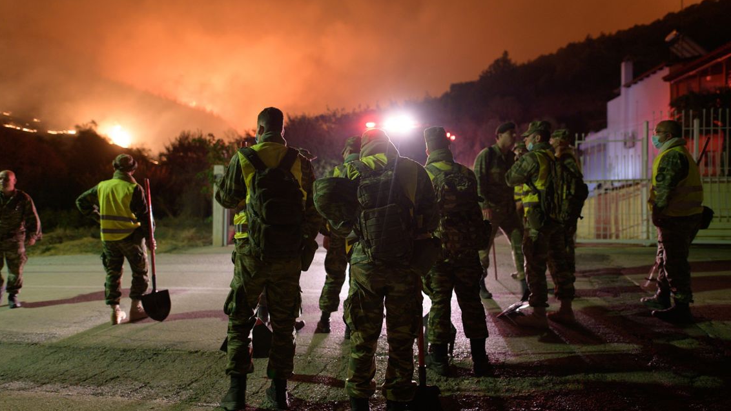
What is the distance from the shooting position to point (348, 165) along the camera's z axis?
10.9 feet

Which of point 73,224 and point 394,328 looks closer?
point 394,328

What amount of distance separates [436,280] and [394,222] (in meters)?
1.09

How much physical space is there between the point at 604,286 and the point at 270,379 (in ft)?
17.1

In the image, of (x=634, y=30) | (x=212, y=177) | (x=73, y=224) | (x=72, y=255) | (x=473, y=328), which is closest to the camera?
(x=473, y=328)

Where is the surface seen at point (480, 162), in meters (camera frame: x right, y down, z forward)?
(1.47, -0.55, 6.39)

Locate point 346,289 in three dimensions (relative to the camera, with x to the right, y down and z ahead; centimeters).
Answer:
(-28, 126, 745)

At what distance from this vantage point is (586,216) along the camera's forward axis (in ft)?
56.3

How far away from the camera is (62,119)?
36.3m

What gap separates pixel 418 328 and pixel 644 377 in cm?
193

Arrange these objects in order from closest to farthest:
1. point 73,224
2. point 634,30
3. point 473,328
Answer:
point 473,328 < point 73,224 < point 634,30

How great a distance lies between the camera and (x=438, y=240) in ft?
10.7

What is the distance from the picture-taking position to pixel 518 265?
21.9 feet

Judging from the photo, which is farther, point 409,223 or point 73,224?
point 73,224

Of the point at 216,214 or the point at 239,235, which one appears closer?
the point at 239,235

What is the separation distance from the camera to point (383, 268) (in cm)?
306

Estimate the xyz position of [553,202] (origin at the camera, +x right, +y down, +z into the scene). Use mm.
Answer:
(1860, -32, 4930)

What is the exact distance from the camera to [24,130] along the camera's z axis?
3174 centimetres

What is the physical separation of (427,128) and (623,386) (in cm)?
246

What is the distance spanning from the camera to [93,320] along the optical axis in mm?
5871

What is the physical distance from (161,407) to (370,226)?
1.95 m

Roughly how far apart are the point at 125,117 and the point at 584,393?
37.0 m

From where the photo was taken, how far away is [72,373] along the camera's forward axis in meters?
4.19
